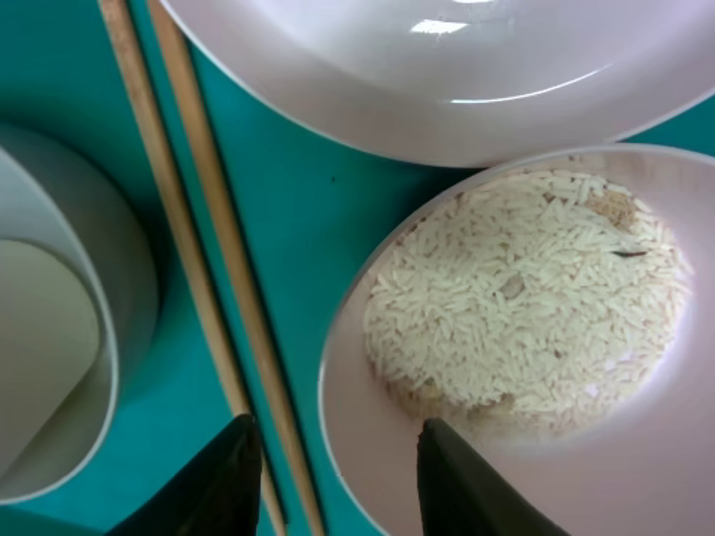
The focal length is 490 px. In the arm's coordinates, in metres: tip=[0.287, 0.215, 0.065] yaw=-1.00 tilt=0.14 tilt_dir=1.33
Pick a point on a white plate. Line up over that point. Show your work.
White plate: at (441, 82)
Where the gripper would land: (349, 352)
Gap right in the picture ≈ 0.021 m
Gap up in the picture ≈ 0.068 m
Picture right, in the arm's axes = (cos(yaw), sin(yaw)) = (cos(-1.00), sin(-1.00)) = (0.540, -0.841)
Picture up, in the arm's axes = (-sin(yaw), cos(yaw)) = (0.841, 0.540)
Move = gap right × picture right + gap up × picture up = 0.021 × (0.540, -0.841) + 0.068 × (0.841, 0.540) = (0.069, 0.019) m
Goal = tip + move = (0.287, 0.215) + (0.069, 0.019) = (0.356, 0.234) m
Length of the move = √(0.069² + 0.019²) = 0.072 m
Lined up to begin with (within 0.02 m)? 0.072 ≥ 0.02, so no
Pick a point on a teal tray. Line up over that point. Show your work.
Teal tray: at (8, 58)
Where the gripper would land: (349, 352)
Gap right in the picture ≈ -0.111 m
Gap up in the picture ≈ 0.076 m
Picture right, in the arm's axes = (cos(yaw), sin(yaw)) = (cos(-1.00), sin(-1.00)) = (0.540, -0.841)
Picture up, in the arm's axes = (-sin(yaw), cos(yaw)) = (0.841, 0.540)
Move = gap right × picture right + gap up × picture up = -0.111 × (0.540, -0.841) + 0.076 × (0.841, 0.540) = (0.004, 0.134) m
Goal = tip + move = (0.287, 0.215) + (0.004, 0.134) = (0.291, 0.349) m
Length of the move = √(0.004² + 0.134²) = 0.134 m
Lined up to begin with (within 0.02 m)? 0.134 ≥ 0.02, so no
